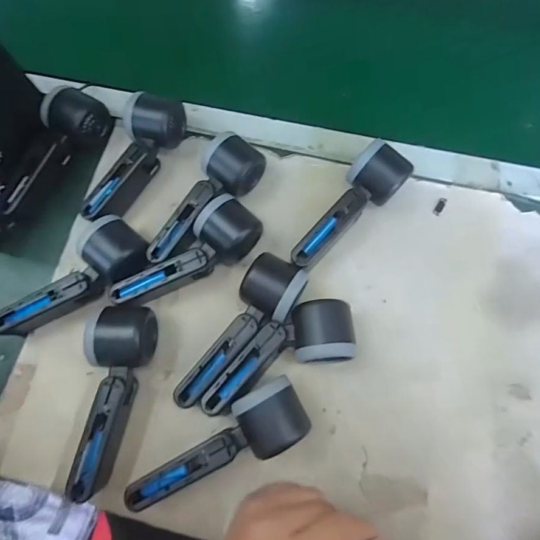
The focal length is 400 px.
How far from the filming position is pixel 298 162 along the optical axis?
1.532 feet

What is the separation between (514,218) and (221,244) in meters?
0.325

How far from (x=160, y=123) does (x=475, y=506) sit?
0.490 m

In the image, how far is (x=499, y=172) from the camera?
454mm

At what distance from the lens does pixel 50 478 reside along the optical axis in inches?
15.46

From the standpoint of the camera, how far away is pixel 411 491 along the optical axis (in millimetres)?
378

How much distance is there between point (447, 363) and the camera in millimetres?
403

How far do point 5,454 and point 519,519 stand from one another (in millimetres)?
482

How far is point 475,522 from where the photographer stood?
370 millimetres

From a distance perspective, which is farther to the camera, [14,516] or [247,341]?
[14,516]

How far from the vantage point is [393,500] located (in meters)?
0.377

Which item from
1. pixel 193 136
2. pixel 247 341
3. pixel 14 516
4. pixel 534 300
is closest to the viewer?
pixel 247 341

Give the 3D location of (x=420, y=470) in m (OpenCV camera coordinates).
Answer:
(0.141, 0.186, 0.383)

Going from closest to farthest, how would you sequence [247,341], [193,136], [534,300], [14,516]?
[247,341] < [534,300] < [193,136] < [14,516]

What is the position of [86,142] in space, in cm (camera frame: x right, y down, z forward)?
(-21.7, -15.1, 45.7)

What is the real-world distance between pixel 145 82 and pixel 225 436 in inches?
25.72

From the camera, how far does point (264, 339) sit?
1.236 ft

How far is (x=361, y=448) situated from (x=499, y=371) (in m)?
0.155

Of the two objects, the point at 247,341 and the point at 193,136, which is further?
the point at 193,136

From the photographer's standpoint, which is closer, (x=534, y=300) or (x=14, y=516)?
(x=534, y=300)

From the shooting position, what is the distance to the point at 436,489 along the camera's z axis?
37.8 cm

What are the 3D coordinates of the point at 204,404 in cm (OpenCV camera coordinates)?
(-5.9, 12.0, 36.7)

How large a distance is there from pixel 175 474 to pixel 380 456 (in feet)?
0.618
